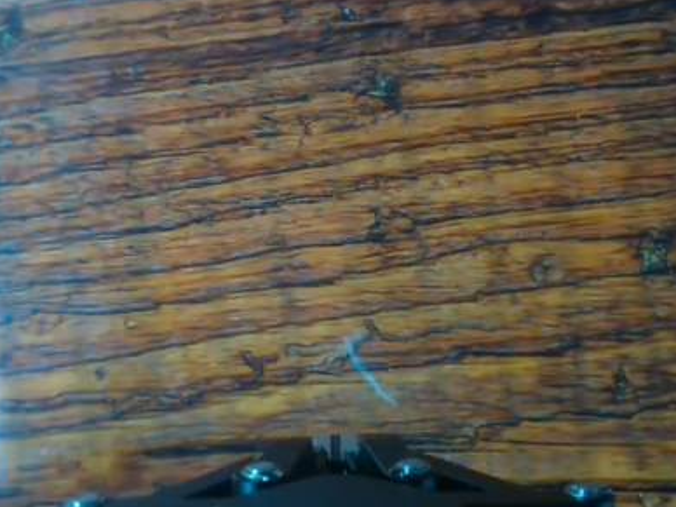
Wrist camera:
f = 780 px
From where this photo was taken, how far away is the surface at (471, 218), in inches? Around 17.4 inches.
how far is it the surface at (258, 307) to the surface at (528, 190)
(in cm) Around 16.6 centimeters.
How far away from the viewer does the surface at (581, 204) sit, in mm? Around 438 millimeters.
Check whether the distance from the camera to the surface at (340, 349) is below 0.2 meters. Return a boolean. False
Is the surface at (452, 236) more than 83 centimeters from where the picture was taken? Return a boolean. False
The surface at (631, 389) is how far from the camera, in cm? Around 44.2 centimeters.
